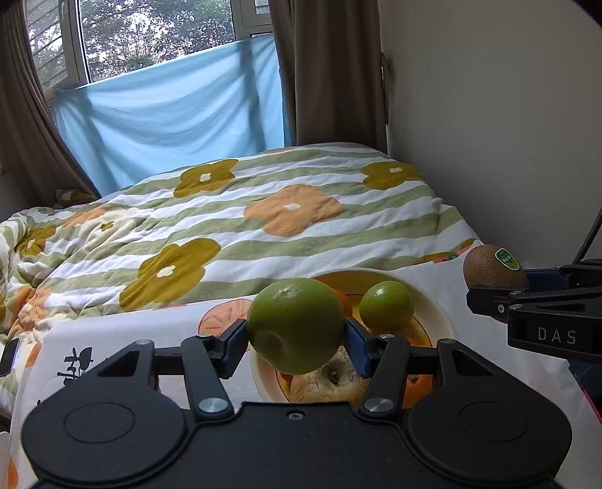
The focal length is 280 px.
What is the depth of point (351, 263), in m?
0.632
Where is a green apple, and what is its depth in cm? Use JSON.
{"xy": [295, 319], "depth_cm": 12.3}
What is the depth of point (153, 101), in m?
1.164
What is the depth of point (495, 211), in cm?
74.8
